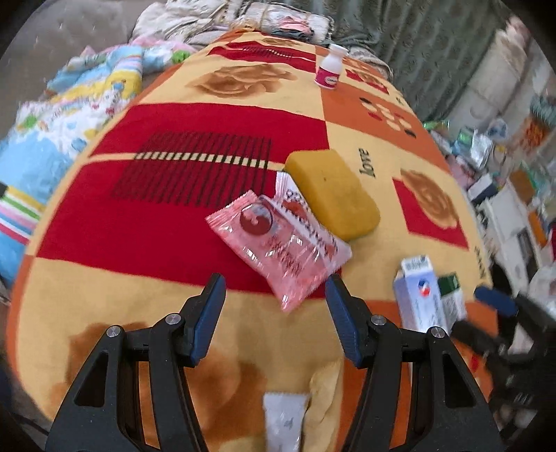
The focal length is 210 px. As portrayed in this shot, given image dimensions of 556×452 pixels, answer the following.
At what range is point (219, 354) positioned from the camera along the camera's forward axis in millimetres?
126

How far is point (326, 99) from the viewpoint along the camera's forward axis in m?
0.34

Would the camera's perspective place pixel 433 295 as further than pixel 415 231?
No

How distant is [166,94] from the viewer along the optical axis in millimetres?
268

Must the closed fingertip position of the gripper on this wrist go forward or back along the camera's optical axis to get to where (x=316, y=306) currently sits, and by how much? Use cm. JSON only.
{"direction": "forward", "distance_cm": 2.7}

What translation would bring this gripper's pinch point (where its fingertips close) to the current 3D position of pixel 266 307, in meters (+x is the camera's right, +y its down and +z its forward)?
(-0.006, 0.024, 0.020)

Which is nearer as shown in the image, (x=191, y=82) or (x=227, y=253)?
(x=227, y=253)

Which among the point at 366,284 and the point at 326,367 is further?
the point at 366,284

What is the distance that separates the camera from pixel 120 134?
0.21 m

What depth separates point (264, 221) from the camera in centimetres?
16.3

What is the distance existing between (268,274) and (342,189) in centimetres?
10.2

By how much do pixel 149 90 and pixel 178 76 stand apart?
69 mm

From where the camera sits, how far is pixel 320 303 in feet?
0.52

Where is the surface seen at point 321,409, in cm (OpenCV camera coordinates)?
(3.2, 12.5, 10.5)

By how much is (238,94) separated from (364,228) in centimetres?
28.0

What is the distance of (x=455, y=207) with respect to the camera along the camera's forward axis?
0.923 ft

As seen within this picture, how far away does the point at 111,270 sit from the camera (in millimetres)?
134

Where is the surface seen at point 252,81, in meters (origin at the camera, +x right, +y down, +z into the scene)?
(-0.042, -0.267, 0.327)

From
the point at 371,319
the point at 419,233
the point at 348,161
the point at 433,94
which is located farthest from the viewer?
the point at 433,94

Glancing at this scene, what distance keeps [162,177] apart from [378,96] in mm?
561

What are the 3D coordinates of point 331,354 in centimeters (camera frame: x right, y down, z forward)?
(4.3, 9.7, 13.9)

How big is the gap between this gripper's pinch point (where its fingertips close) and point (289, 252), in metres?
0.03

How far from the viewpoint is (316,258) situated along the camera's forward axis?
0.515ft

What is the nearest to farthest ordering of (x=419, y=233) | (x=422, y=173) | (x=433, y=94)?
(x=419, y=233) → (x=422, y=173) → (x=433, y=94)

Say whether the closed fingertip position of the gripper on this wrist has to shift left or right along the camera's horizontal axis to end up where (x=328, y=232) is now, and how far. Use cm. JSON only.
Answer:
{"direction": "right", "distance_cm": 4.2}

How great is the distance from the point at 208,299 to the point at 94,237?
143 millimetres

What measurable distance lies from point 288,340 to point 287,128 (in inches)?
9.86
